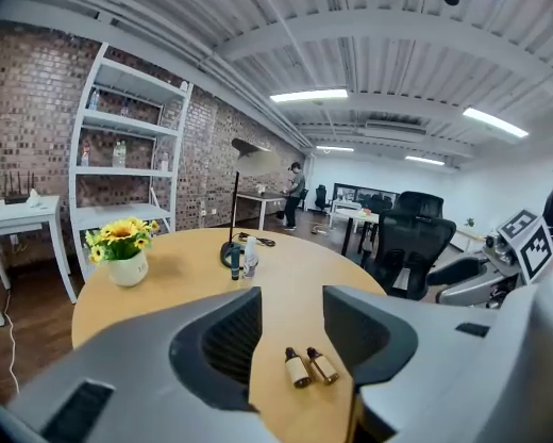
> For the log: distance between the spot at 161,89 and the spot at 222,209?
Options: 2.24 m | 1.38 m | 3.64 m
2.24 m
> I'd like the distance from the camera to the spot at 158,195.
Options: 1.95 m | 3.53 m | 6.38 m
1.95 m
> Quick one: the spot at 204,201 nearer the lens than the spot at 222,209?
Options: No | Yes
Yes
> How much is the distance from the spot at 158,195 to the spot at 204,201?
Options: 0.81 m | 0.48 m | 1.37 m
0.81 m
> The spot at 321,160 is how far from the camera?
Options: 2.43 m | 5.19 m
5.19 m
